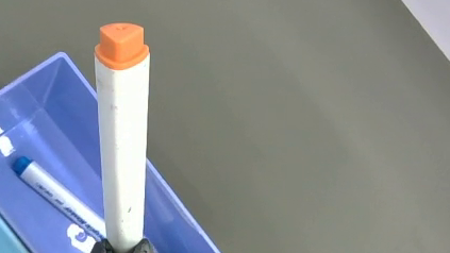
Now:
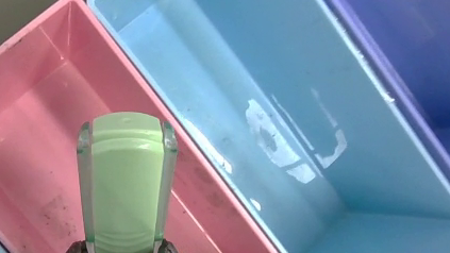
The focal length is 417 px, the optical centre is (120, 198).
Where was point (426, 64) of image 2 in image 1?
[165, 242]
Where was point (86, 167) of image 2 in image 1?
moved
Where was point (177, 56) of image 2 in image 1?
out of view
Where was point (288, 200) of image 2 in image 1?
out of view
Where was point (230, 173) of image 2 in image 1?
out of view
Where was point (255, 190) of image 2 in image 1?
out of view
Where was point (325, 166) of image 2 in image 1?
out of view
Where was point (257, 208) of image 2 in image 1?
out of view
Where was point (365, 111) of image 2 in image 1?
out of view
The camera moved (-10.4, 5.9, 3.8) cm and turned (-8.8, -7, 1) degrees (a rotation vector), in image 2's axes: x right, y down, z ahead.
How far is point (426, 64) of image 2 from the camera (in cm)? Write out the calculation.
Match in image 1: (165, 242)
Lens distortion: too large to triangulate
Depth by eye ≈ 22.1 cm
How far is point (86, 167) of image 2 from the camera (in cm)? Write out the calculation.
Match in image 1: it moved, so can't triangulate
Depth by eye ≈ 11.4 cm
